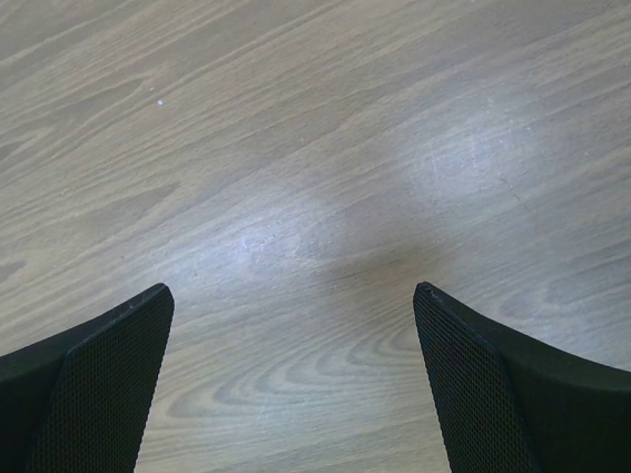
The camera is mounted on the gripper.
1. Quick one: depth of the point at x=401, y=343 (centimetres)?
24.6 centimetres.
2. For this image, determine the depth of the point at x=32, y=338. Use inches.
12.0 inches.
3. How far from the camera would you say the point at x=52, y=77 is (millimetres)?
293 millimetres.
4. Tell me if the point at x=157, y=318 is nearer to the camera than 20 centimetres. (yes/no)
Yes.
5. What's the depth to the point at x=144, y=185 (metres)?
0.280 metres.
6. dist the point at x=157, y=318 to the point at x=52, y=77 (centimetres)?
24.6 centimetres.
